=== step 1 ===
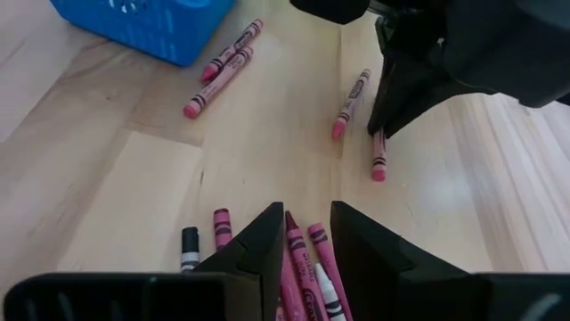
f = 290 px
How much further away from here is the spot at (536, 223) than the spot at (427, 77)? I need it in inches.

1.7 inches

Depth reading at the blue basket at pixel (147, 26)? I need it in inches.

7.0 inches

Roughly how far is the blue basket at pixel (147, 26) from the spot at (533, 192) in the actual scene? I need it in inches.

12.9 inches

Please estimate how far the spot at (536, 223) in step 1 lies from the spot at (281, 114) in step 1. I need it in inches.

8.6 inches

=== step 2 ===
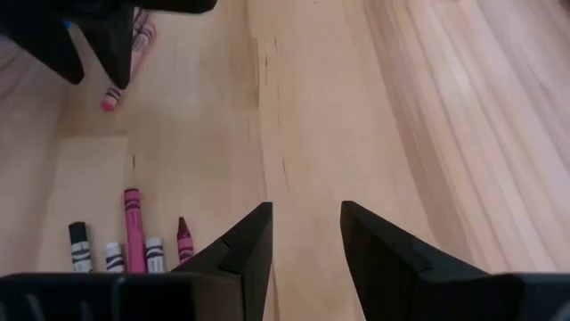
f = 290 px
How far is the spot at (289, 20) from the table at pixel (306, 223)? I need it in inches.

7.3 inches

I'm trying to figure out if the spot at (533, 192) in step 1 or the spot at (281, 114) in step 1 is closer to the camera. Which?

The spot at (281, 114) in step 1

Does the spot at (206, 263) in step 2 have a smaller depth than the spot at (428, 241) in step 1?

Yes

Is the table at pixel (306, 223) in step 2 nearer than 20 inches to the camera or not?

Yes

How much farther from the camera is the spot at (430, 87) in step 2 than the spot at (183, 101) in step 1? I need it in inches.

2.6 inches

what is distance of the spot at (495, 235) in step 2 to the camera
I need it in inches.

8.1 inches

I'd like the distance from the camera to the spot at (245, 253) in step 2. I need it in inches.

2.6 inches

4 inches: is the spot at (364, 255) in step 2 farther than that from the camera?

No

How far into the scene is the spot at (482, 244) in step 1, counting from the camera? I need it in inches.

7.8 inches

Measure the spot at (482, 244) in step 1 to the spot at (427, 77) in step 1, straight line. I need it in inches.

4.8 inches

